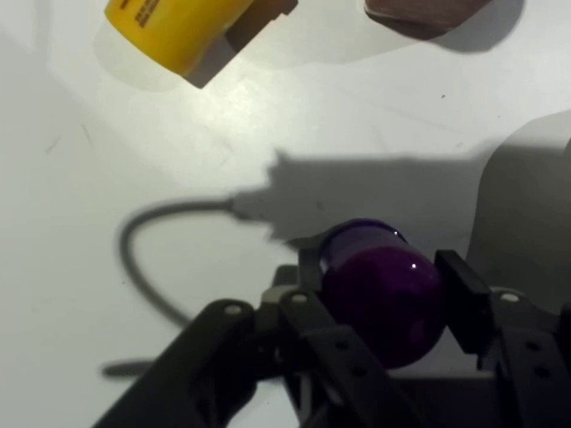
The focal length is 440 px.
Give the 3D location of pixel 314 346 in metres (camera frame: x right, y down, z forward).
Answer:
(0.006, 0.029, 0.096)

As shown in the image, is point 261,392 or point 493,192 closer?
point 493,192

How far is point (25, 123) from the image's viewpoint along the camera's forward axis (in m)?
0.202

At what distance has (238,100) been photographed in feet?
0.647

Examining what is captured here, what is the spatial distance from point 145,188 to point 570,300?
0.685ft

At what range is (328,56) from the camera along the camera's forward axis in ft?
0.632

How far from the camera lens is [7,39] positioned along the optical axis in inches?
7.76

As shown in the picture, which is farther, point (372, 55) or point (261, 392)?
point (261, 392)

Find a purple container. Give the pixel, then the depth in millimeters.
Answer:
(384, 305), 143 millimeters

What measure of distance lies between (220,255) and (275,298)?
0.080 metres

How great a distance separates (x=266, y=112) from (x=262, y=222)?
51 mm

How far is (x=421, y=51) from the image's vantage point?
191mm

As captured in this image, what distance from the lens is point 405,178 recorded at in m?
0.200

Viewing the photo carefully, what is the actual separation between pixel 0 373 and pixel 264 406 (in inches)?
5.25

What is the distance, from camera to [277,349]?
0.384ft

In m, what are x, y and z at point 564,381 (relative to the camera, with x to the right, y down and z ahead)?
(0.055, 0.033, 0.084)

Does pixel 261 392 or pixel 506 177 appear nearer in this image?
pixel 506 177

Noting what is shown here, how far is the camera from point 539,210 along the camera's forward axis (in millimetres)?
199
